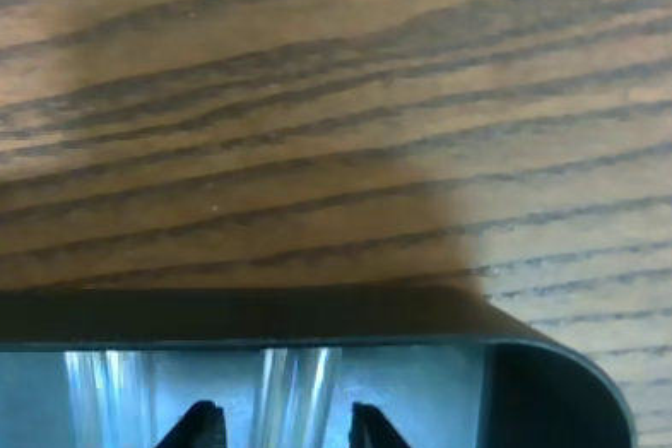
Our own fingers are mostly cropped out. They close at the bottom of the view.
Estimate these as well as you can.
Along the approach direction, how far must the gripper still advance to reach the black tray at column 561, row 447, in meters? 0.007 m
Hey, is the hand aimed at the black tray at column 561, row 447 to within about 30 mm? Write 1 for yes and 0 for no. 0
